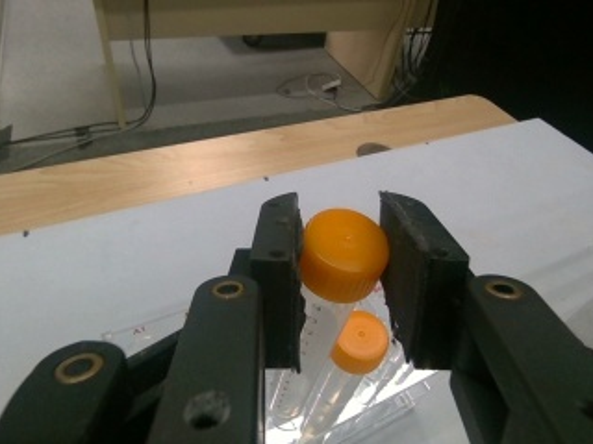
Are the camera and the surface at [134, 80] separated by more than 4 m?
No
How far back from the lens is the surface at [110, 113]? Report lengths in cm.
Estimated at 162.1 cm.
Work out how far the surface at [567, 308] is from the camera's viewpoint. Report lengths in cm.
31.7 cm or so.
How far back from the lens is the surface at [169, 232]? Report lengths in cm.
That's 32.3 cm.
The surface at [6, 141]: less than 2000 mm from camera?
Yes
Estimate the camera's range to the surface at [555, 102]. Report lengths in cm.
Maybe 99.9 cm.
